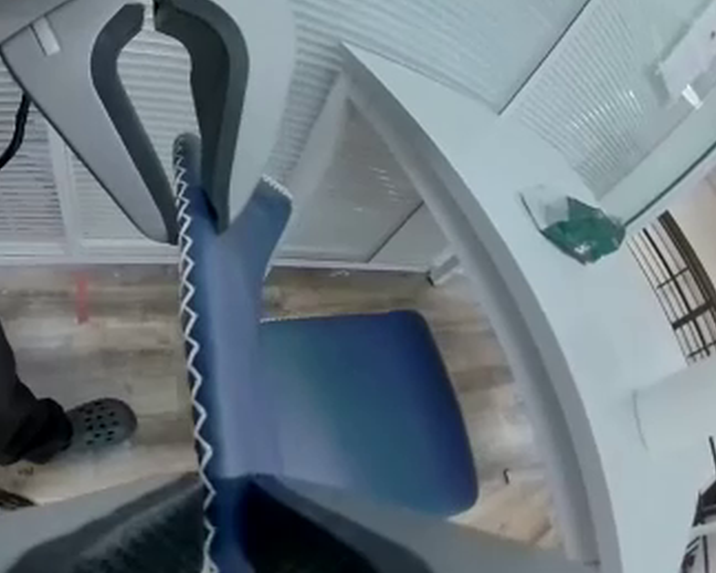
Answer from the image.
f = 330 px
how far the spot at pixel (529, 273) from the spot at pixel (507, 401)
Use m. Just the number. 1.37
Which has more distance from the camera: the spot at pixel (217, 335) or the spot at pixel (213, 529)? spot at pixel (217, 335)
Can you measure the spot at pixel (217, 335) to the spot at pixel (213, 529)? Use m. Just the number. 0.07
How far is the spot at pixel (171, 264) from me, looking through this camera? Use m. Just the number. 0.98
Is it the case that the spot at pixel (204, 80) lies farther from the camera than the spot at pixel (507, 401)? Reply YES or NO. NO
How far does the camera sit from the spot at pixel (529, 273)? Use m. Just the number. 0.39
